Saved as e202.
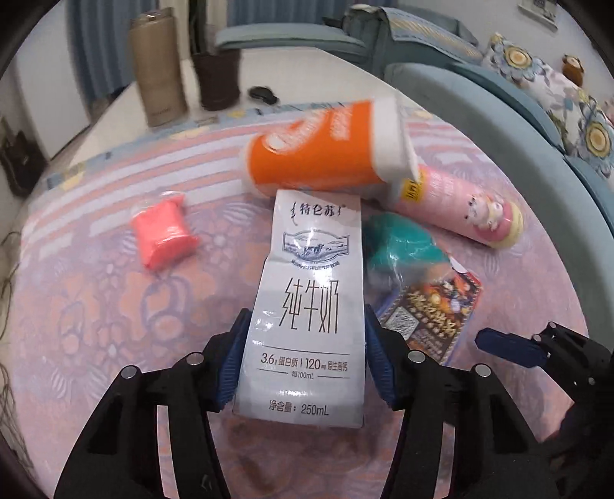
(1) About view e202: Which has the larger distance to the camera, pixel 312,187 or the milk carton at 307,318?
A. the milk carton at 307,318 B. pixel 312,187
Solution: B
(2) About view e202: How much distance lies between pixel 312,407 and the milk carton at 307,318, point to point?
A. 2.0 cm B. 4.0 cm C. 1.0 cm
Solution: B
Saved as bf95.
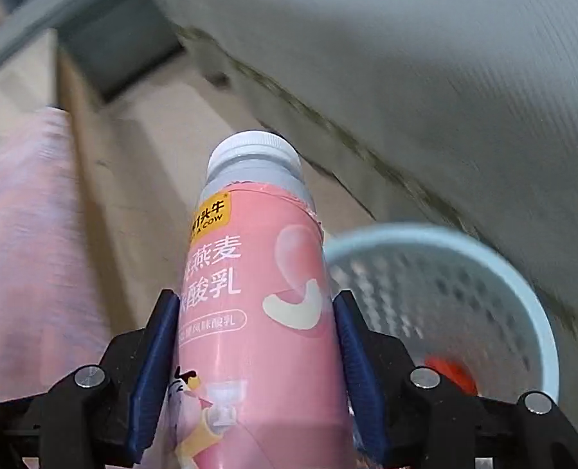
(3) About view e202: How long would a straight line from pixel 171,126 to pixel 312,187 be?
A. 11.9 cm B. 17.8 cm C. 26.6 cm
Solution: C
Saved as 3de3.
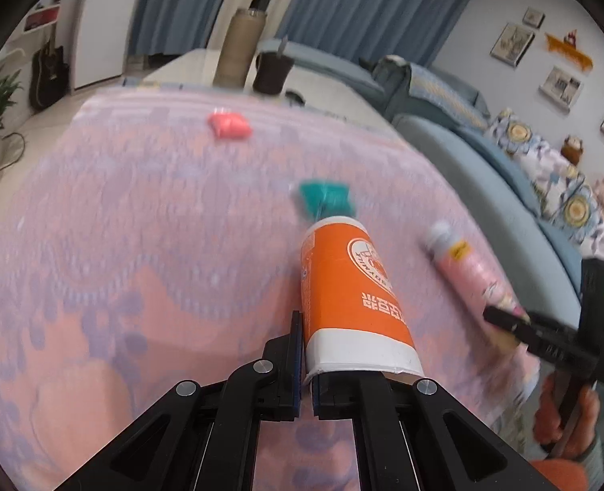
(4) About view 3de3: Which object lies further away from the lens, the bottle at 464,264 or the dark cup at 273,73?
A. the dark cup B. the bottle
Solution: A
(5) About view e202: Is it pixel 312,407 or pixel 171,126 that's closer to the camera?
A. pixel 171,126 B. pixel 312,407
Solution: B
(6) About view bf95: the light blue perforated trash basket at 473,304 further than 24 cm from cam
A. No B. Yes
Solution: B
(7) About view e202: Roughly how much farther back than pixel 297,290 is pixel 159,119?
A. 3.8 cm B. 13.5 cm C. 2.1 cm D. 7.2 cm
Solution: B
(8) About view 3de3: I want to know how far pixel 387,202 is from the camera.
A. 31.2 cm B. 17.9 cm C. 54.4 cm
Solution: A
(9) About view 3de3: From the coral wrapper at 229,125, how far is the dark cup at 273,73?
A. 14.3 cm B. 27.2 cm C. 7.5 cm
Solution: B
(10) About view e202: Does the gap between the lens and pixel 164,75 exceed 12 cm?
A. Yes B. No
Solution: A
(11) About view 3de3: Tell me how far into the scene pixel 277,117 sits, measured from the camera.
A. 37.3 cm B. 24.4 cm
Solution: A
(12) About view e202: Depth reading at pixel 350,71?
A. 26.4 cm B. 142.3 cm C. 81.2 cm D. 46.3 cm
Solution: D
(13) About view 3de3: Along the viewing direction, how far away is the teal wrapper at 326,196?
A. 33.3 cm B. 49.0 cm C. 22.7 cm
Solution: C
